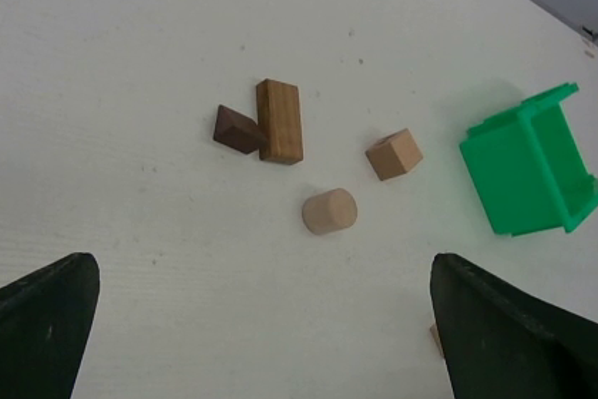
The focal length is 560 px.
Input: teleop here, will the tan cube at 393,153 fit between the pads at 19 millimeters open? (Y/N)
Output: N
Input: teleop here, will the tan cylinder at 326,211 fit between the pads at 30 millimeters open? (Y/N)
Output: N
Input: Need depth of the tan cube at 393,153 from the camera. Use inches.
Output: Roughly 17.8 inches from the viewpoint.
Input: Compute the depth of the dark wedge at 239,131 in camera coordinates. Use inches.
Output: It's about 14.7 inches away.
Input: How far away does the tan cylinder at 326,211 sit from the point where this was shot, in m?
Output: I'd say 0.396 meters.
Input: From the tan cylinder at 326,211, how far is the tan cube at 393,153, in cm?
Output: Roughly 9.4 centimeters.
